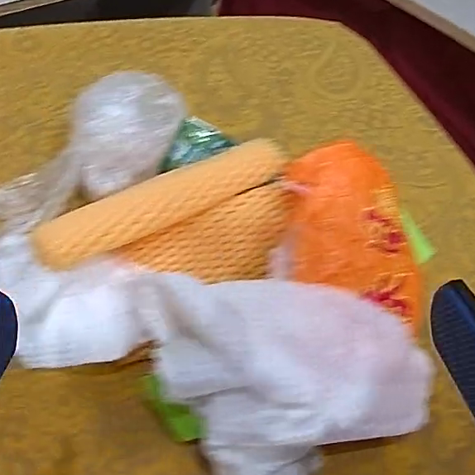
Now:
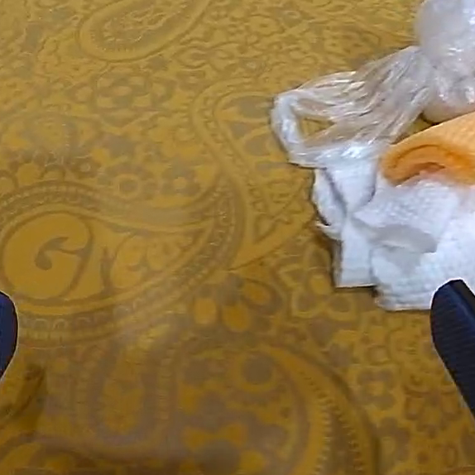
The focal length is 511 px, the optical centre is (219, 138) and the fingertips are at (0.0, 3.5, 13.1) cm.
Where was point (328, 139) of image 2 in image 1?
[2, 234]
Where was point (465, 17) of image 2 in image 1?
[89, 121]
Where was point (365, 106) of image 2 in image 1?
[33, 203]
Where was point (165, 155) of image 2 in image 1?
out of view
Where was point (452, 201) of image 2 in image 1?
[52, 283]
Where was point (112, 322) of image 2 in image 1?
out of view
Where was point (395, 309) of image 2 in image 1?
[31, 367]
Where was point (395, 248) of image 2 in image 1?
[19, 321]
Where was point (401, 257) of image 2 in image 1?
[24, 328]
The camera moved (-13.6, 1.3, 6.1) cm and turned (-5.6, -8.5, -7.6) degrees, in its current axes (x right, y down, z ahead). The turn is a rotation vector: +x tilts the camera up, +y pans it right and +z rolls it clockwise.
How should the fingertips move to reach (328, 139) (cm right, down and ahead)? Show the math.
Match in image 1: (2, 234)
Lens distortion: too large to triangulate
Depth: about 22.3 cm
Right of the camera = (x - centre x) * depth / focal length = (328 - 219) * 22.3 / 511 = 4.8 cm
Down from the camera = (y - centre y) * depth / focal length = (139 - 138) * 22.3 / 511 = 0.0 cm
From the fingertips = (right, down, depth) - fingertips = (4.8, 0.0, 22.3) - (0.0, 3.5, 13.1) = (4.8, -3.5, 9.2) cm
Between the fingers? no
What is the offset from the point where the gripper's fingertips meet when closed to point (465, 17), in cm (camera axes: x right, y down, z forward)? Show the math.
Match in image 1: (89, 121)
Lens distortion: too large to triangulate
Depth: about 20.6 cm
Right of the camera: about 11.0 cm
Down from the camera: about -5.4 cm
From the fingertips = (right, down, depth) - fingertips = (11.0, -5.4, 20.6) - (0.0, 3.5, 13.1) = (11.0, -8.9, 7.5) cm
Between the fingers? no
